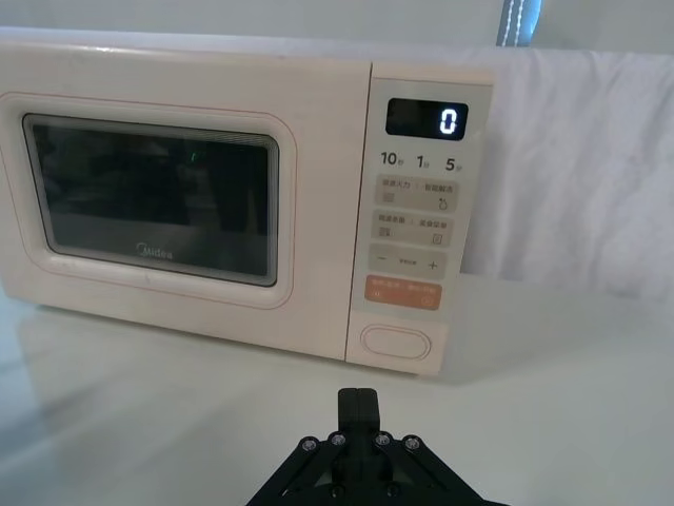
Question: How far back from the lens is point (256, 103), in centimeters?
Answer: Around 29.7 cm.

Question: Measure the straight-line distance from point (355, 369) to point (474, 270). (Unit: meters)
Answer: Best guess: 0.370 m.

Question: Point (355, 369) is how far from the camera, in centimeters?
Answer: Maybe 37.4 cm.

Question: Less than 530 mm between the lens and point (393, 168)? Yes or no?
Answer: Yes

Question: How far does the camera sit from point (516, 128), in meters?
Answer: It's roughly 0.585 m from the lens.

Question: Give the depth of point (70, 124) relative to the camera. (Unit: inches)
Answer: Maybe 13.0 in.

